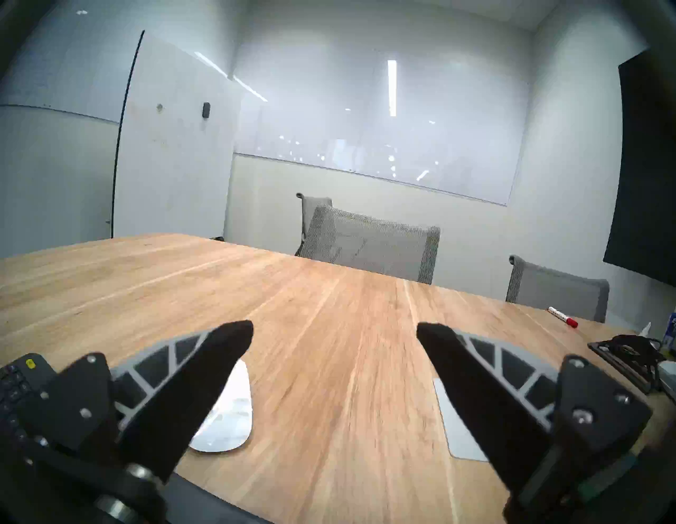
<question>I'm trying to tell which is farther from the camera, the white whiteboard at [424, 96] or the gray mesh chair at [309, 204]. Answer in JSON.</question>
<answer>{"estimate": "white whiteboard"}</answer>
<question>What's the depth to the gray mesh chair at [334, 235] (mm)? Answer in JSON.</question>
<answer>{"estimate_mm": 921}</answer>
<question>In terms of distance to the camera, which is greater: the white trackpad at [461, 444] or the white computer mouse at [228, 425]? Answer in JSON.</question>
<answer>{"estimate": "white trackpad"}</answer>
